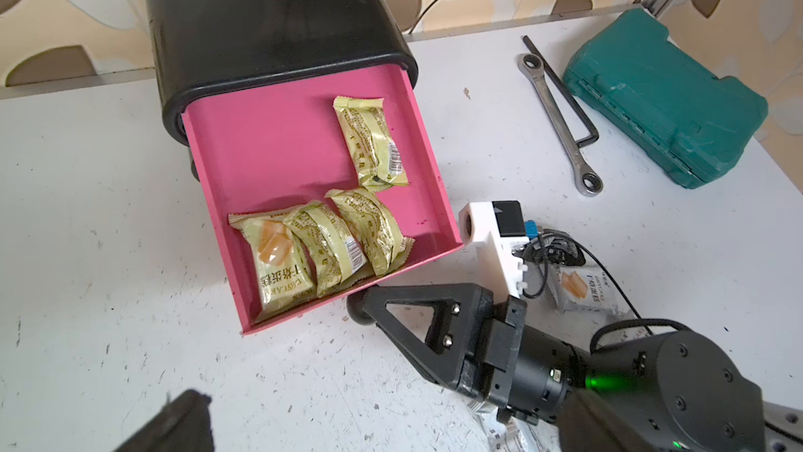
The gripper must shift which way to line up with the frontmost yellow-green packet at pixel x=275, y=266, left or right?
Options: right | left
left
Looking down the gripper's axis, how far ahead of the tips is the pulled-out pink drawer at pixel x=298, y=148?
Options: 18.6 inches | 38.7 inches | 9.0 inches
9.0 inches
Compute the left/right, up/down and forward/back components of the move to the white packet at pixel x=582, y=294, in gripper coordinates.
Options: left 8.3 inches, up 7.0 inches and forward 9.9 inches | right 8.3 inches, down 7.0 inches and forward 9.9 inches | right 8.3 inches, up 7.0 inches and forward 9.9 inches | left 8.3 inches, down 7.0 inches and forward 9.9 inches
right 8.3 inches, down 7.0 inches and forward 9.9 inches
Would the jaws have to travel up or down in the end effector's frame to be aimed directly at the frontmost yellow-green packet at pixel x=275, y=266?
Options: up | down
down
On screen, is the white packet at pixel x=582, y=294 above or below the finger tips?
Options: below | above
above
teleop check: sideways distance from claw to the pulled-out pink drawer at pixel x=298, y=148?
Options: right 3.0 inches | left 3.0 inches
left 3.0 inches
